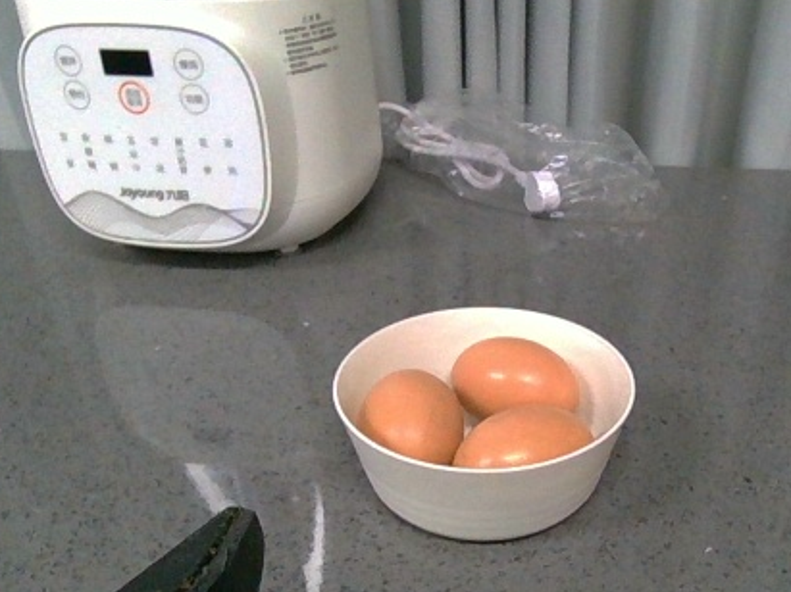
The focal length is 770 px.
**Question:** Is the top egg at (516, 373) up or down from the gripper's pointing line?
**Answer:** down

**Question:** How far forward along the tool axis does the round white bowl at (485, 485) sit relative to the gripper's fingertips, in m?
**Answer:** 0.126 meters

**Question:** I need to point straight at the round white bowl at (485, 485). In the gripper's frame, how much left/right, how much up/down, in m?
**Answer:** 0.012 meters left and 0.096 meters down

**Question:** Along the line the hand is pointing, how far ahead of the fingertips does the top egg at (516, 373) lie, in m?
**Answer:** 0.200 meters

